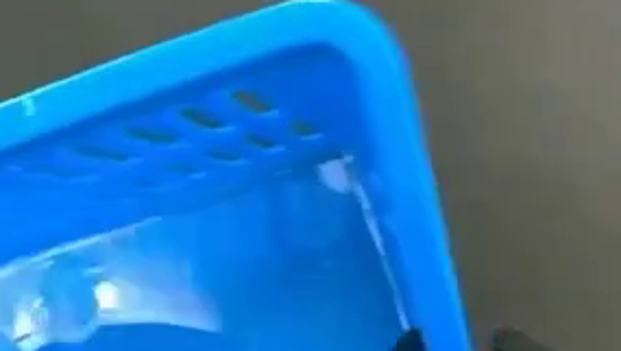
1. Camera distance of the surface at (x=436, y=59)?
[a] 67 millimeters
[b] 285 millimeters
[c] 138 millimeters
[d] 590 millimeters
[c]
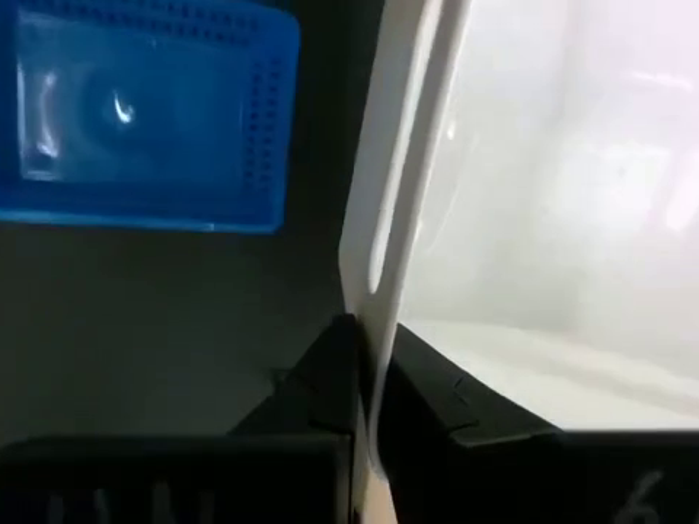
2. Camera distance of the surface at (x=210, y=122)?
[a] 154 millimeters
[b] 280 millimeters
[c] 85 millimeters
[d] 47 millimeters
[b]
